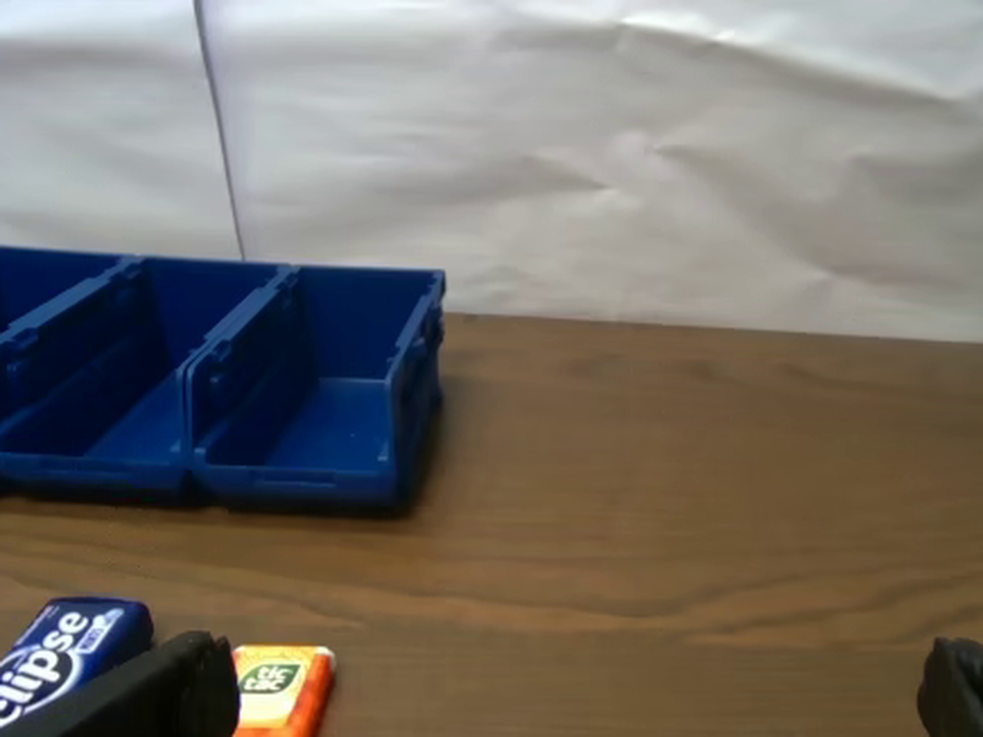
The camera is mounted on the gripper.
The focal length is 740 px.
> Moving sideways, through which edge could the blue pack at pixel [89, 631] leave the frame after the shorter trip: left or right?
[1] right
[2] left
[2] left
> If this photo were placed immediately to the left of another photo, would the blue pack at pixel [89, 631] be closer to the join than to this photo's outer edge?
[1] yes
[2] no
[2] no
